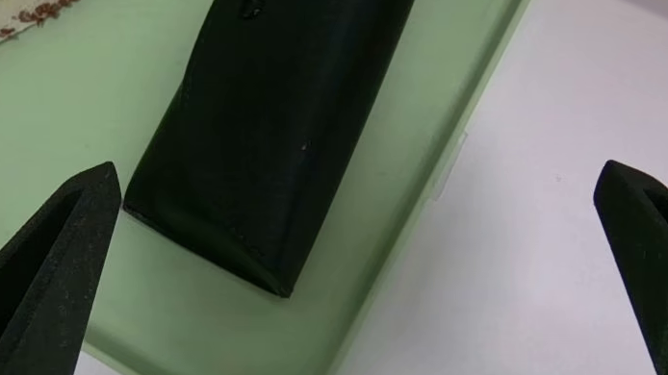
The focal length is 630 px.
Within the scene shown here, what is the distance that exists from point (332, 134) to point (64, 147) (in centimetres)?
11.0

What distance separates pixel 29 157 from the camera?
0.24 metres

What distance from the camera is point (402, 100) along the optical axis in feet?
0.82

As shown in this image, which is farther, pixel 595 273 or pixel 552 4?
pixel 552 4

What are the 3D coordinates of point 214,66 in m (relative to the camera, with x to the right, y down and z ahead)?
(-0.042, -0.042, 0.218)

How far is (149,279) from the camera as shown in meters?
0.23

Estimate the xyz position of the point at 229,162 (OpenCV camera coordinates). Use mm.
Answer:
(-35, -8, 204)

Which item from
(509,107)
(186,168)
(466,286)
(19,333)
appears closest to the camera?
(19,333)

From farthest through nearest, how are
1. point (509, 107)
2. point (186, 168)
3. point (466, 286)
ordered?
point (509, 107) > point (466, 286) > point (186, 168)

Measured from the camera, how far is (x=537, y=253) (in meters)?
0.24

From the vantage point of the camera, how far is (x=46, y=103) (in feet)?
0.81

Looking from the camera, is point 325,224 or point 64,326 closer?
point 64,326

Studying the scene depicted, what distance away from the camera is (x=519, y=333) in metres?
0.23

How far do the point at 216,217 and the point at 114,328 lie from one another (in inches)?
2.45

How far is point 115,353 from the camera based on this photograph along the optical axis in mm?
218

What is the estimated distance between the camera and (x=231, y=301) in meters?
0.23

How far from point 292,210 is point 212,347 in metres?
0.06

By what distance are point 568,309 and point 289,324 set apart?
101 mm

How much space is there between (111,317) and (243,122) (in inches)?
3.43

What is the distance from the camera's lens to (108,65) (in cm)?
25.2

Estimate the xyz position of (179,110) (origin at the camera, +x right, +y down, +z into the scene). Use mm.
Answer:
(-55, -27, 218)

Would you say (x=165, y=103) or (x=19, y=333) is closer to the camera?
(x=19, y=333)

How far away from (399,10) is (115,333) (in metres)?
0.16
